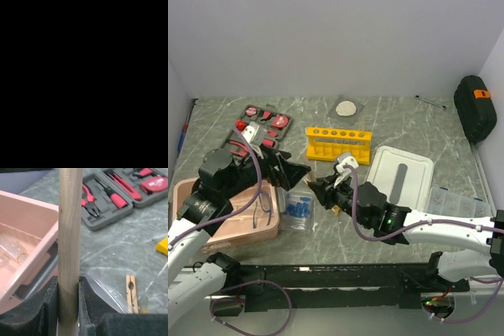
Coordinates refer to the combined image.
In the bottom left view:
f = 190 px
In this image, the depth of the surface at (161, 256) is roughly 40.1 cm.
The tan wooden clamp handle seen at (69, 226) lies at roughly 11.7 cm from the camera.
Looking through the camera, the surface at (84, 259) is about 43.2 cm away.
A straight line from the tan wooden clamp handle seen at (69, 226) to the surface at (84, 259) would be 31.7 cm long.
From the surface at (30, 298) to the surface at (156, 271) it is 33.2 cm.
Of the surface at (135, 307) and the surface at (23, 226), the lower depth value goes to the surface at (135, 307).
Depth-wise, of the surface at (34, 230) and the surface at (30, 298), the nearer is the surface at (30, 298).
